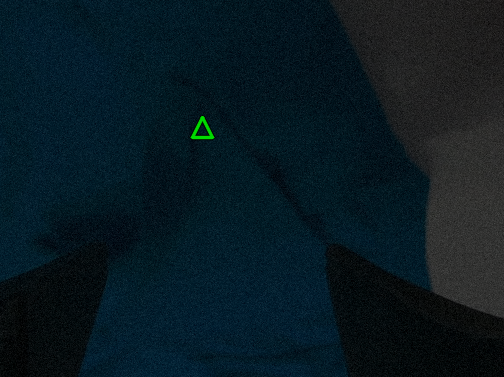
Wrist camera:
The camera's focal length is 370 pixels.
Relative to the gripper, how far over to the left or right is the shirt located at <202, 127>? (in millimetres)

5 mm left

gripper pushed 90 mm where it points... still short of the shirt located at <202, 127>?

no

